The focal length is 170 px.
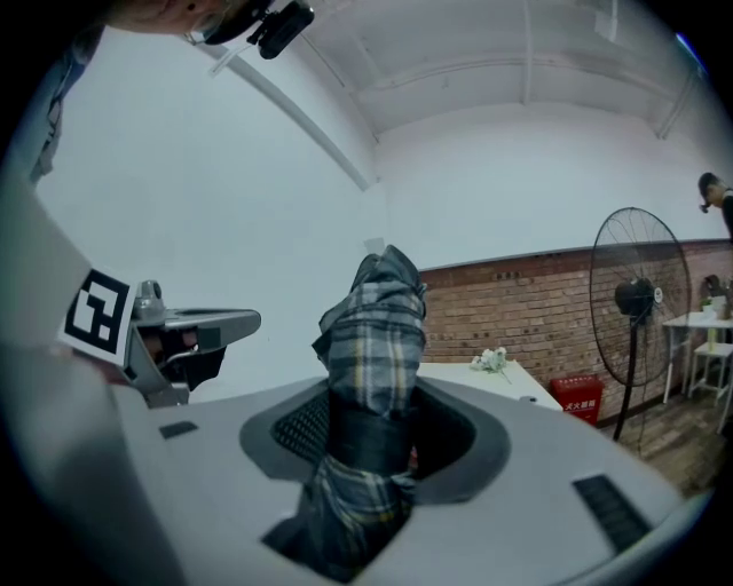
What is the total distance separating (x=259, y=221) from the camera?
54.7cm

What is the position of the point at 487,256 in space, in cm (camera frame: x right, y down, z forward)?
(79.2, -23.5, 101.7)

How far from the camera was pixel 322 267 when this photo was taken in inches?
32.99

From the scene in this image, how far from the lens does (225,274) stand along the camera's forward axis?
17.04 inches

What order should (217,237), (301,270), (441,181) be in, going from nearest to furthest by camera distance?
(217,237)
(301,270)
(441,181)

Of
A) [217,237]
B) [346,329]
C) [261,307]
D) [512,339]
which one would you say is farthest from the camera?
[512,339]

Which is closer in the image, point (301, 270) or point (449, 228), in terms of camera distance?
point (301, 270)

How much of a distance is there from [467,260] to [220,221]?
1.31 metres

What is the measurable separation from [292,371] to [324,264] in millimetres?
519

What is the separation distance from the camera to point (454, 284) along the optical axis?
1.24m

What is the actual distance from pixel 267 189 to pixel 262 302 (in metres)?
0.45

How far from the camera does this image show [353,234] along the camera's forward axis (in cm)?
113.7

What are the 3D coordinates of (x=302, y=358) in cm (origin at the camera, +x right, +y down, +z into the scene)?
(-27.5, 27.9, 66.7)

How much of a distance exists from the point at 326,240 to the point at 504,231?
3.812 feet

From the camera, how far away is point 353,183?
3.982 feet

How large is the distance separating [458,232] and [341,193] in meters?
0.86

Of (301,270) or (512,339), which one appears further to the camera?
(512,339)

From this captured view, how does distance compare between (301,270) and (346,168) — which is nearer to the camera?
(301,270)

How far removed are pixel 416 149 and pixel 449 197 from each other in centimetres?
68.3

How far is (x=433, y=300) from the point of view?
130.0 cm

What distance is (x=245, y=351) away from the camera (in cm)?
46.3

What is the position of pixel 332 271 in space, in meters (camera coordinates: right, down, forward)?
(-0.195, -0.108, 0.908)

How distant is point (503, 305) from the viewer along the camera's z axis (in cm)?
105.3
